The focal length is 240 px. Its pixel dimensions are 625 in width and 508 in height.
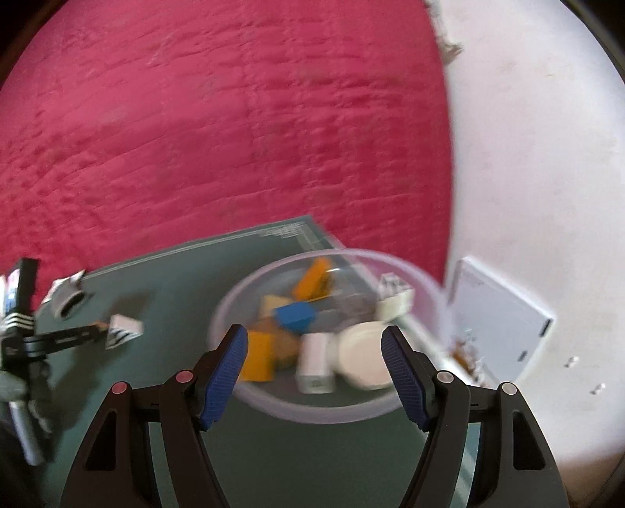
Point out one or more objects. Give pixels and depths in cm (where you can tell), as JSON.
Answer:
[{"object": "white board", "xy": [500, 313], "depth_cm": 57.6}, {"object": "clear plastic bowl", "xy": [249, 387]}]

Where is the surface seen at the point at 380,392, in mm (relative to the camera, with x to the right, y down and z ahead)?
(53, 101, 167)

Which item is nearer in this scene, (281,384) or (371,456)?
(371,456)

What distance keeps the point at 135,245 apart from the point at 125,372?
39.6 centimetres

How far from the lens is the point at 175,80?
0.348 m

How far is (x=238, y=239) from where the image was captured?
48.5 centimetres

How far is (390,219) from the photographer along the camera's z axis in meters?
0.637

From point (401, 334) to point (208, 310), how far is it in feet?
0.842

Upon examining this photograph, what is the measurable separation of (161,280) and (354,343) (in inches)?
13.81

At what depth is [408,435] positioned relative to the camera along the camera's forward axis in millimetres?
130

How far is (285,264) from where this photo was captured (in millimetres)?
304

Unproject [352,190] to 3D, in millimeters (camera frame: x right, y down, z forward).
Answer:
(97, -185, 577)

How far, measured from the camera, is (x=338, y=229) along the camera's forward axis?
60.8 centimetres

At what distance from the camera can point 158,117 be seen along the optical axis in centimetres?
37.2

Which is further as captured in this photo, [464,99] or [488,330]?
[488,330]

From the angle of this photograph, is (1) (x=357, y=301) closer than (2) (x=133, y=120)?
Yes

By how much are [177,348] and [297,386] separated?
145mm

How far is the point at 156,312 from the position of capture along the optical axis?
0.287 meters
